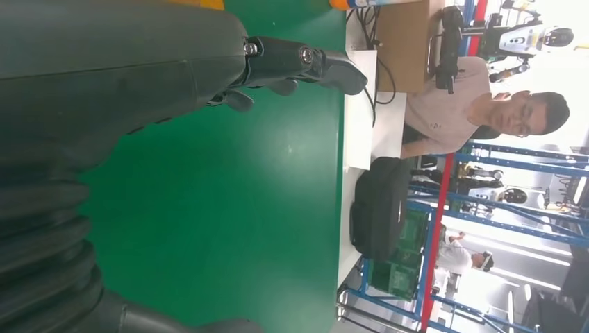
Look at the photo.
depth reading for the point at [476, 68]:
110.5 centimetres
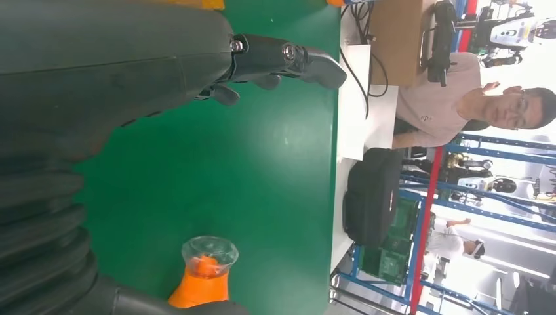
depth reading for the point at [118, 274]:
26.2 centimetres
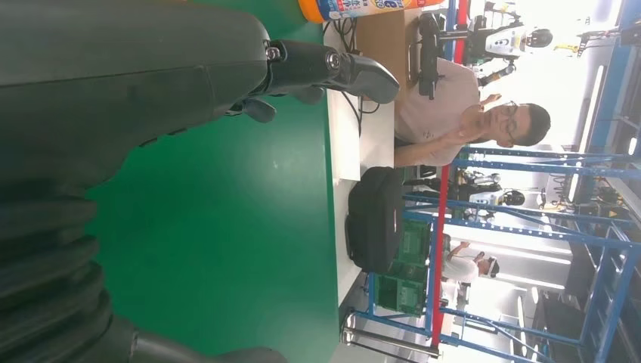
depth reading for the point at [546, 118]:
114.4 centimetres
